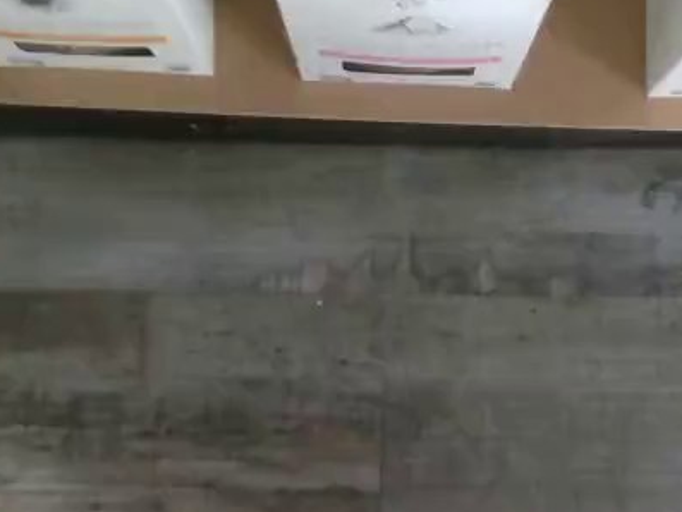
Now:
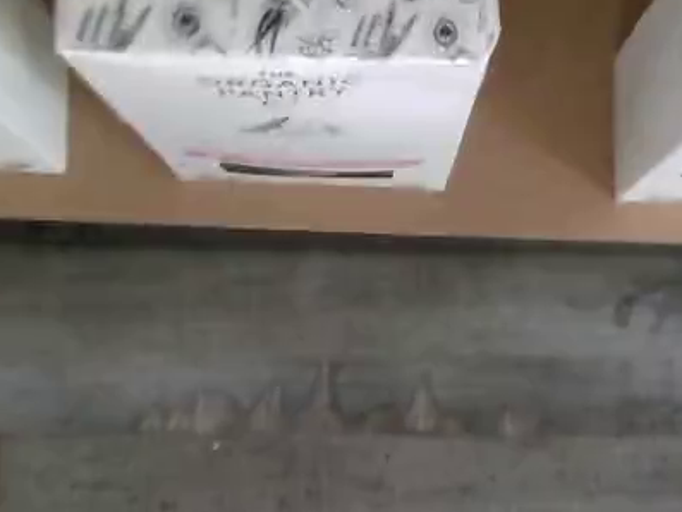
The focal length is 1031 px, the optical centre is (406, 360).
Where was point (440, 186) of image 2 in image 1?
[508, 85]
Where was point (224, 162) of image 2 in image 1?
[348, 61]
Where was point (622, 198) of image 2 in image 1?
[653, 93]
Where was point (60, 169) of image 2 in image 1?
[210, 71]
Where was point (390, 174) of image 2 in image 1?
[472, 71]
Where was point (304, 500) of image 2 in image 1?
[391, 346]
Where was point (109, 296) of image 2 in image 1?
[233, 181]
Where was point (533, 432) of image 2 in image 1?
[575, 292]
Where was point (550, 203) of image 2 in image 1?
[594, 99]
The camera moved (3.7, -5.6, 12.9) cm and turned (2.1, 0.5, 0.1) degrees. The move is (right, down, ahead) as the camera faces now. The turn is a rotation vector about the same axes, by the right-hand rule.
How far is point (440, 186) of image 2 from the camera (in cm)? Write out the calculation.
Match in image 1: (508, 85)
Lens distortion: small
Corrected for the turn = (508, 85) rotated by (-2.1, -0.5, -0.1) degrees = (498, 125)
Parallax in y = 125 - 186 = -61 px
Pixels from centre = 125 - 360 = -235 px
Depth = (focal length × move down - pixels from centre × move ahead) / parallax = (1031 × (-5.6) - (-235) × 12.9) / (-61) = (-5773.6 - (-3031.5)) / (-61) = -2742.1 / (-61) = 45.0 cm
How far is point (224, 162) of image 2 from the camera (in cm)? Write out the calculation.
Match in image 1: (348, 61)
Lens distortion: small
Corrected for the turn = (348, 61) rotated by (-2.1, -0.5, -0.1) degrees = (339, 102)
Parallax in x = 339 - 224 = 115 px
Pixels from centre = 339 - 406 = -67 px
Depth = (focal length × move right - pixels from centre × move ahead) / parallax = (1031 × 3.7 - (-67) × 12.9) / 115 = (3814.7 - (-864.3)) / 115 = 4679 / 115 = 40.7 cm
